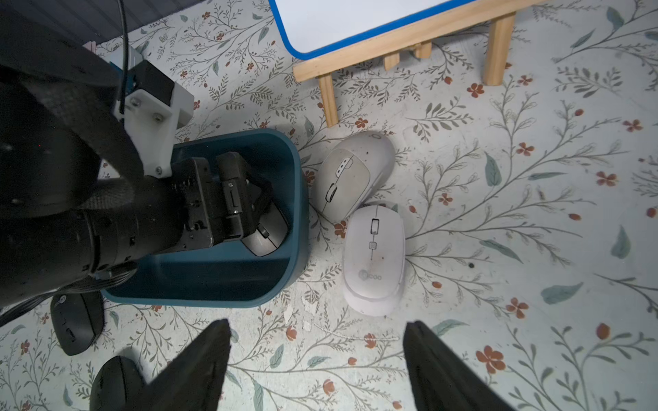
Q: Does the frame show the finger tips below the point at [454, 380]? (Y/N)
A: N
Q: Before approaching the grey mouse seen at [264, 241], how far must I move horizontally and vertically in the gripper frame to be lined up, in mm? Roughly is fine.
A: left 62 mm, down 63 mm
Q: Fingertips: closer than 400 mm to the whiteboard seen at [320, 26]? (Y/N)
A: Y
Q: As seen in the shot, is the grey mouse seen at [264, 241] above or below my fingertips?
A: above
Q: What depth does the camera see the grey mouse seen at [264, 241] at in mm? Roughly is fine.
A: about 253 mm
